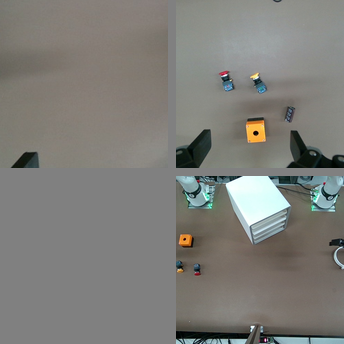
**Camera distance of the spot at [55, 137]?**
The photo places the spot at [55, 137] at a depth of 46.0cm.

**Figure out whether the spot at [153, 92] or the spot at [29, 163] is nearer the camera.**
Measured from the camera, the closer of the spot at [29, 163] and the spot at [153, 92] is the spot at [29, 163].

**What distance is there between the spot at [153, 92] and the spot at [3, 166]?**
The 3D distance between the spot at [153, 92] and the spot at [3, 166] comes to 27.2cm.

**For this image, determine the depth of the spot at [150, 82].**
The spot at [150, 82] lies at roughly 43.5cm from the camera.

